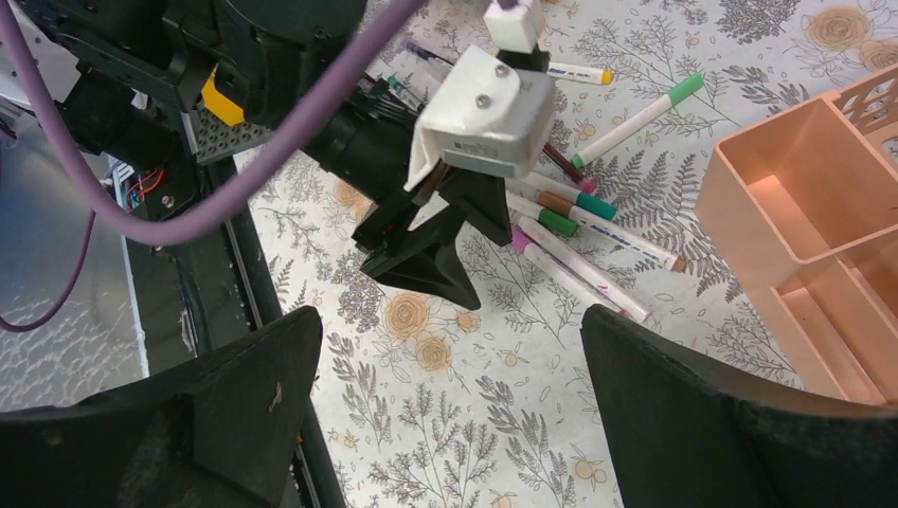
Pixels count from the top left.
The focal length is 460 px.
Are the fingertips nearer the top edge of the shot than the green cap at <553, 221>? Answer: No
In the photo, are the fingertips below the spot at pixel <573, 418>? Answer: No
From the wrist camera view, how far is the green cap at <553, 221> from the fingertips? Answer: Approximately 0.237 m
